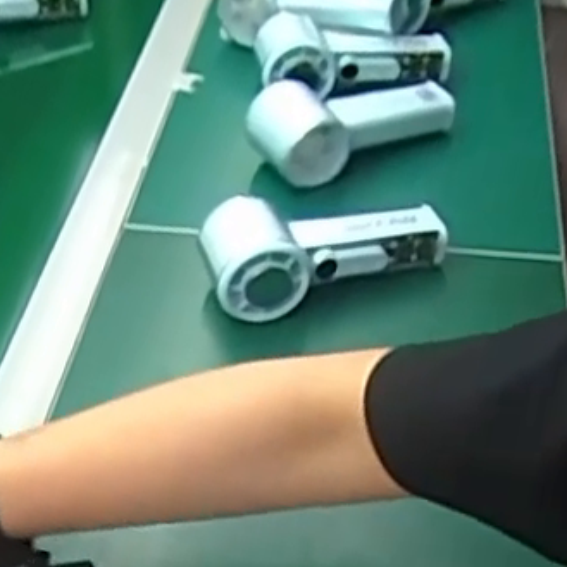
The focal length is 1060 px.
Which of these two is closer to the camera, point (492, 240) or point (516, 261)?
point (516, 261)

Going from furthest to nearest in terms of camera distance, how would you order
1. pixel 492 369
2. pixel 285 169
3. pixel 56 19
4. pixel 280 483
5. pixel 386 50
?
1. pixel 56 19
2. pixel 386 50
3. pixel 285 169
4. pixel 280 483
5. pixel 492 369

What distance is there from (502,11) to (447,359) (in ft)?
2.125

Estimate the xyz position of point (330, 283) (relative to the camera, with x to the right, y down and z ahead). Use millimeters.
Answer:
(29, 0, 664)

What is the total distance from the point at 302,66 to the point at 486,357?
488mm

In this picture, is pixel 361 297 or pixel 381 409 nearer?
pixel 381 409

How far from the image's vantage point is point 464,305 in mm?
700

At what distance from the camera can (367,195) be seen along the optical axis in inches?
31.27

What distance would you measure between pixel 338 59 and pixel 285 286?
0.897 feet

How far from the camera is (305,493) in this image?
45.4 centimetres

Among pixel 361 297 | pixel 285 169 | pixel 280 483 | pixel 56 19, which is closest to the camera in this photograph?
pixel 280 483

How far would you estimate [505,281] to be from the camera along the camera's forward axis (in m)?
0.709

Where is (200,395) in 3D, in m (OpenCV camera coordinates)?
(-0.036, 0.048, 0.456)

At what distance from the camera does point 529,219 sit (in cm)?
84.7

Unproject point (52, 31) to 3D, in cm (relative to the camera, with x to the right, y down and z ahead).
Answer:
(-21.5, -23.4, 100.9)

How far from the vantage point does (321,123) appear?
30.42 inches

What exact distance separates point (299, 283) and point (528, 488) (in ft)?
0.954

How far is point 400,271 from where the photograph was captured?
2.241 ft

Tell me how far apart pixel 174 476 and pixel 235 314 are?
0.214 meters

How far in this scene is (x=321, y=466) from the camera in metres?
0.443

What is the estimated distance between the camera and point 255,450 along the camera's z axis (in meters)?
0.437

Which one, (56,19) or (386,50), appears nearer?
(386,50)

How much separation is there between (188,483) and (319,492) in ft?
0.185
